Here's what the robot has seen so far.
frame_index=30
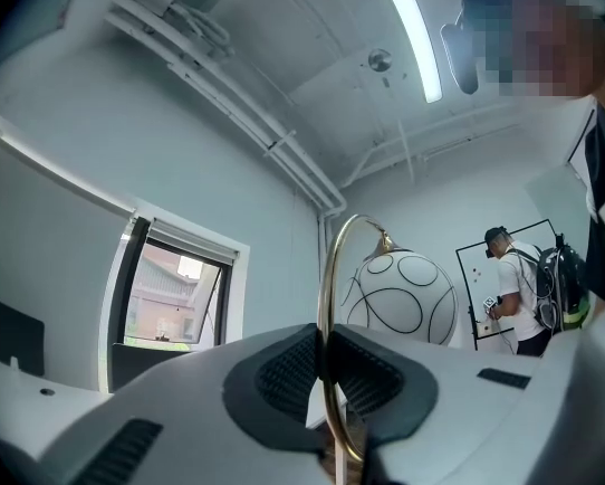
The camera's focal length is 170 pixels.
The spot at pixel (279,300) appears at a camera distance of 1.44 m.
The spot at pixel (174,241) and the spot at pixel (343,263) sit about 1.90 m from each other.
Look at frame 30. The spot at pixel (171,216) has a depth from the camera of 0.93 m.
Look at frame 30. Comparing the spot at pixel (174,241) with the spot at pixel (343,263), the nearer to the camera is the spot at pixel (174,241).
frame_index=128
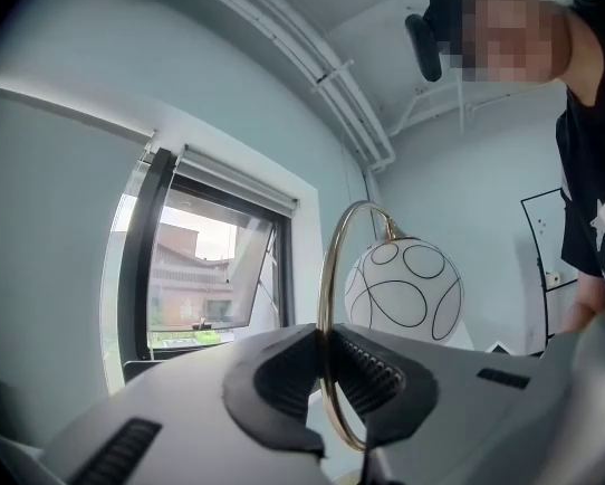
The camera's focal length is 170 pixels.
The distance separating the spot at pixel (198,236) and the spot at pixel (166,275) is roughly 0.23 m.
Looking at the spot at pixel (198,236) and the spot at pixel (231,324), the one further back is the spot at pixel (231,324).
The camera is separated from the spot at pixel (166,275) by 0.67 m.
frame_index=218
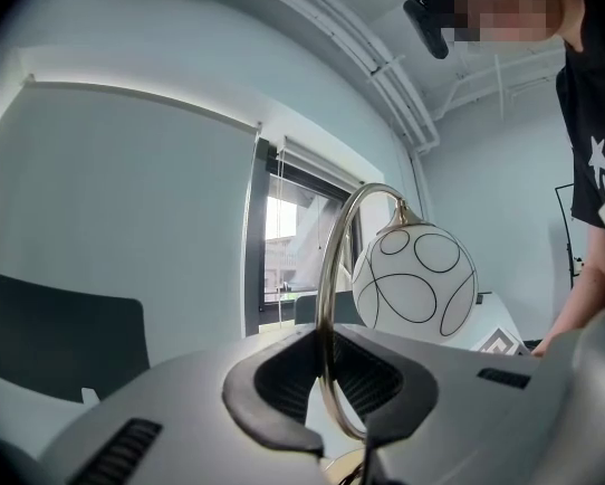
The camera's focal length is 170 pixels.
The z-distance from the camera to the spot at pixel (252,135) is 0.67 m.
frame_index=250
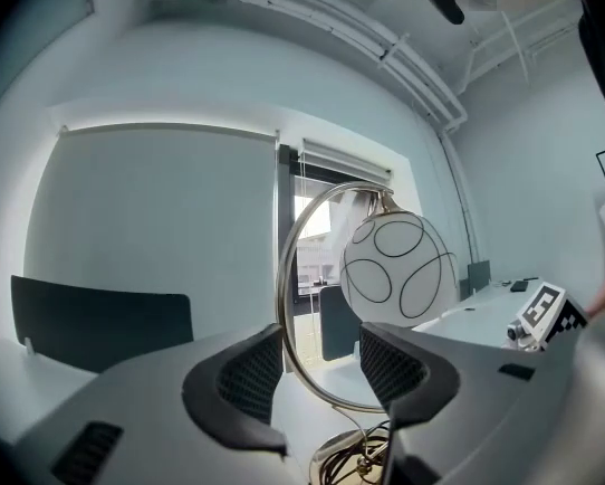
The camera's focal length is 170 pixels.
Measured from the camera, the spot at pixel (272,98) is 0.61 m away.
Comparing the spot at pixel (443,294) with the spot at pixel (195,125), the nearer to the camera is the spot at pixel (443,294).
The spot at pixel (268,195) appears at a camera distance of 0.69 m.
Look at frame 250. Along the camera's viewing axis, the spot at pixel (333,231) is 0.98 m out.
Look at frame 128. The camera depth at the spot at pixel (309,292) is 0.88 m.
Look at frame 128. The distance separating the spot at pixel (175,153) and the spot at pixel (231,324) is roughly 0.99 m.
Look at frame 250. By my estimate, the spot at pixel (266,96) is 0.61 m from the camera.
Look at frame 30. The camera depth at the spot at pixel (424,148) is 1.84 m.
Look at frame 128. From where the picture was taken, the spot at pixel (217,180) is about 0.74 m away.
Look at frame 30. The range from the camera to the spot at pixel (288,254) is 1.71 m.
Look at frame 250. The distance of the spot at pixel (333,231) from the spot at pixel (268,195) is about 0.46 m.
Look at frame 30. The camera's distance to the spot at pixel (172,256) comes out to 1.11 m.
